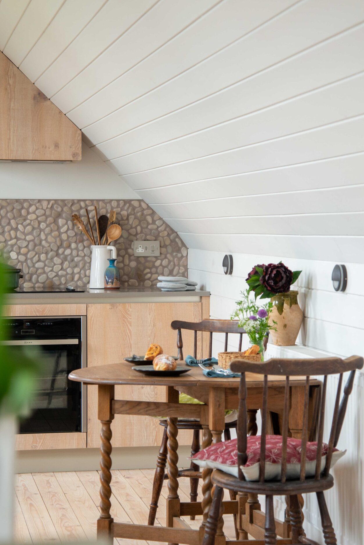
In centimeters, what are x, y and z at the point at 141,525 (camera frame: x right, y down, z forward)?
(-17, 103, 320)

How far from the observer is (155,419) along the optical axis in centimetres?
489

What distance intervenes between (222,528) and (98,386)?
30.1 inches

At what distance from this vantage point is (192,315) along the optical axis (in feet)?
16.3

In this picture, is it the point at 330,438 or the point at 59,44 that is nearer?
the point at 330,438

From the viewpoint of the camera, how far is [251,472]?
2654 millimetres

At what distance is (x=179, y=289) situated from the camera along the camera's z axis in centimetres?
505

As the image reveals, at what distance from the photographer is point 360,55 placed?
2.07 metres

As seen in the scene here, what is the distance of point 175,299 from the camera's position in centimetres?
494

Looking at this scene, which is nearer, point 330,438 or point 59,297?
point 330,438

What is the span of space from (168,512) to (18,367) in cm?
314

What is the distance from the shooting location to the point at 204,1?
99.1 inches

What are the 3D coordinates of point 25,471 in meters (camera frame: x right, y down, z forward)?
(-0.95, 1.21, 4.78)

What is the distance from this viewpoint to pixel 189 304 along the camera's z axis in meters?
4.96

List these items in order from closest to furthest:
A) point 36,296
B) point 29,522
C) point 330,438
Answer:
point 330,438 < point 29,522 < point 36,296

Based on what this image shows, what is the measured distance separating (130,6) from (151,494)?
2.52 meters

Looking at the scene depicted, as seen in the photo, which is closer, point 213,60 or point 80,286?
point 213,60

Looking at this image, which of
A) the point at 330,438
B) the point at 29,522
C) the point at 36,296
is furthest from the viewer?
the point at 36,296

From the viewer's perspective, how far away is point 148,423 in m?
4.88

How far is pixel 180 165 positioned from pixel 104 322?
1216 mm

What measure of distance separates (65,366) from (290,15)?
305 cm

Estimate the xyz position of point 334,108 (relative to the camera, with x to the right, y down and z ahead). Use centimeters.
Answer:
(46, -49, 238)

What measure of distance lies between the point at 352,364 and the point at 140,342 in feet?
7.94
